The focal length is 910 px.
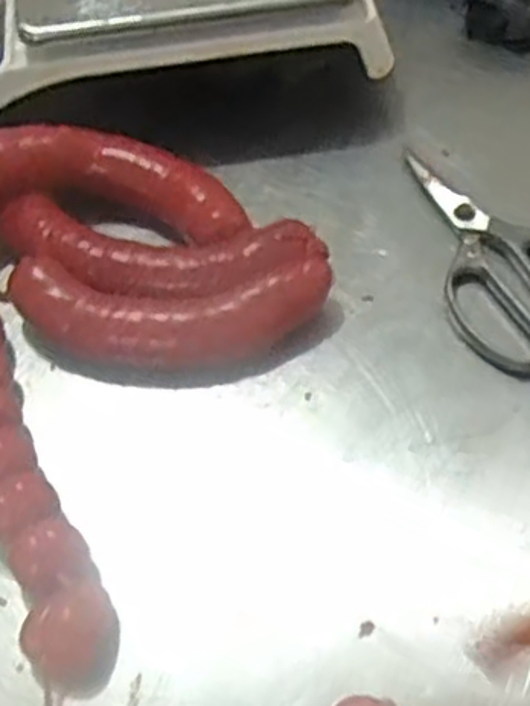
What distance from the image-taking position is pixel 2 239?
610mm

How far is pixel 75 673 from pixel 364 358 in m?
0.241

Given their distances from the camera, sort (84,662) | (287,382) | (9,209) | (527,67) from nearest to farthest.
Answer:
1. (84,662)
2. (287,382)
3. (9,209)
4. (527,67)

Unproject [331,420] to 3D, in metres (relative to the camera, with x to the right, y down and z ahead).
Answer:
(0.039, 0.040, 0.535)

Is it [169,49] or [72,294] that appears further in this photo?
[169,49]

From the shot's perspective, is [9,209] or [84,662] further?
[9,209]

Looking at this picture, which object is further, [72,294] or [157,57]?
[157,57]

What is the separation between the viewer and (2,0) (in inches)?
25.96

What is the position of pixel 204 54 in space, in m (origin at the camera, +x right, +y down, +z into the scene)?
(-0.040, -0.202, 0.625)

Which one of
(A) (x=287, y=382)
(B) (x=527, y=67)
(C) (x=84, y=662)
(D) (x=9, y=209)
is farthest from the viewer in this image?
(B) (x=527, y=67)

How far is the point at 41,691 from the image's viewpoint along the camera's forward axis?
446mm

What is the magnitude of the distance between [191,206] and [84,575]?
0.812ft

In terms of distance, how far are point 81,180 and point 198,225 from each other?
0.090m

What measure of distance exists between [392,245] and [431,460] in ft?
0.514

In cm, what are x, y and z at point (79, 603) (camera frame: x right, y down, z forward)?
(-9.1, 12.4, 45.3)

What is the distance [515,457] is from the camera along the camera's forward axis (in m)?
0.505

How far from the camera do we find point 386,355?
1.807 feet

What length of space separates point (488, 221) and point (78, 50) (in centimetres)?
29.2

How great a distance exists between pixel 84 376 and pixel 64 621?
16.3 cm

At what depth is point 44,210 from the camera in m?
0.597

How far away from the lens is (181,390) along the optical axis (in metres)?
0.558

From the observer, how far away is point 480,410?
20.60 inches

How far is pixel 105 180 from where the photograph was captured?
61.4cm
